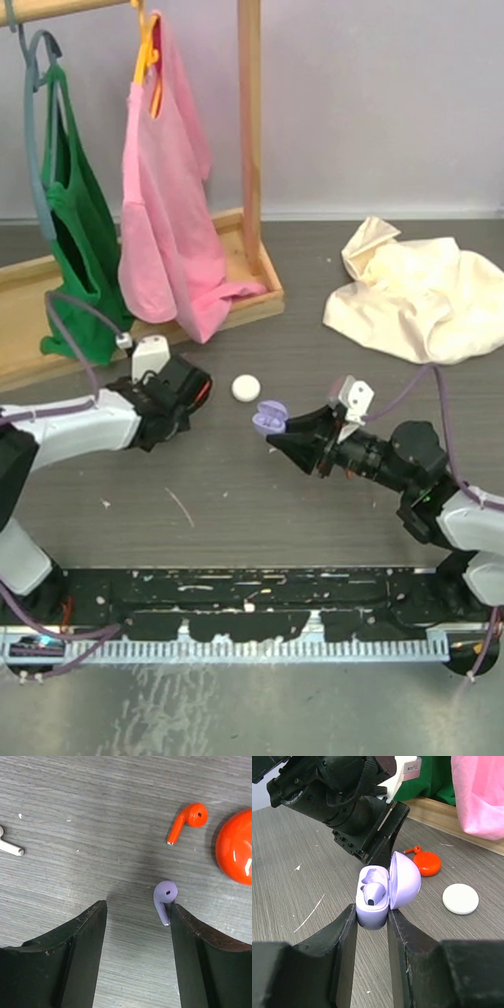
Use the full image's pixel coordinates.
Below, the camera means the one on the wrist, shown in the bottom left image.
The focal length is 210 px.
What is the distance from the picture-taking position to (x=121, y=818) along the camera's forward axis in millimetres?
145

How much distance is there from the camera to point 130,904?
0.506 feet

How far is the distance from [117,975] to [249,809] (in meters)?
0.152

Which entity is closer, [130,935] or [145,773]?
[145,773]

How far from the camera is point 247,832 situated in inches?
4.59

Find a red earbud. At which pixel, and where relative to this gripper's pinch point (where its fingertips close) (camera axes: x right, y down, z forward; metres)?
[196,815], offset (0.036, -0.059, -0.022)

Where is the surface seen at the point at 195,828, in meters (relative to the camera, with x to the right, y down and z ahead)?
(0.048, -0.037, 0.139)

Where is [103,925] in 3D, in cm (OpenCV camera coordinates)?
(-1.4, 2.8, 13.5)

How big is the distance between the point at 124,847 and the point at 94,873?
2.9cm

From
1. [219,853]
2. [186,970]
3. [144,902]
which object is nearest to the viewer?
[186,970]

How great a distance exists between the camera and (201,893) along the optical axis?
0.146 metres

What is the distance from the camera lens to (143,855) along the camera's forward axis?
14.7 cm

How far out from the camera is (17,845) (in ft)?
0.520

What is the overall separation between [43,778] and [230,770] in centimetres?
12.7

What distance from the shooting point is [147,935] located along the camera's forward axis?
0.156 meters

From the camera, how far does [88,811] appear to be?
0.482 ft

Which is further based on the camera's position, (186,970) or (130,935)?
(130,935)

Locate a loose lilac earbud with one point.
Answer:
[164,900]

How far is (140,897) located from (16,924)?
4.05 inches
